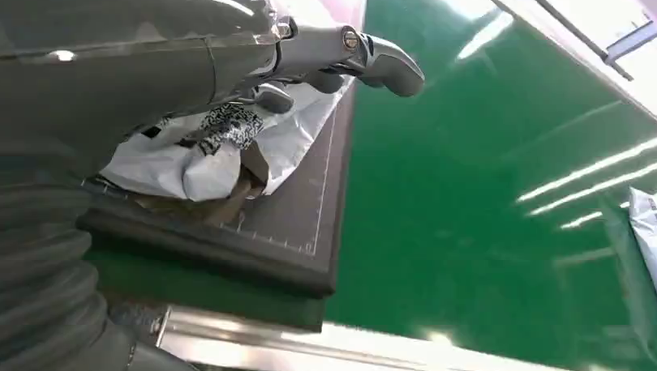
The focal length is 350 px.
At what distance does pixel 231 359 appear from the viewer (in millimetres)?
177

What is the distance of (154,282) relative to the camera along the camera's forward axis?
0.174m

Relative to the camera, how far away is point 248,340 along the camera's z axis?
0.184 m

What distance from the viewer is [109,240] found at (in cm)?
16.6

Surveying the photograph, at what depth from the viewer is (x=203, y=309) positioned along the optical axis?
0.180 m

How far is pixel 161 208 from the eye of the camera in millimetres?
175

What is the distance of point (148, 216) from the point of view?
170 mm

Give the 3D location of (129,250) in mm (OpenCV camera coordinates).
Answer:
(-97, 32, 170)

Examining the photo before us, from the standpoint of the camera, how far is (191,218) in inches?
7.11

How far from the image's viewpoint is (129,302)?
0.165 meters
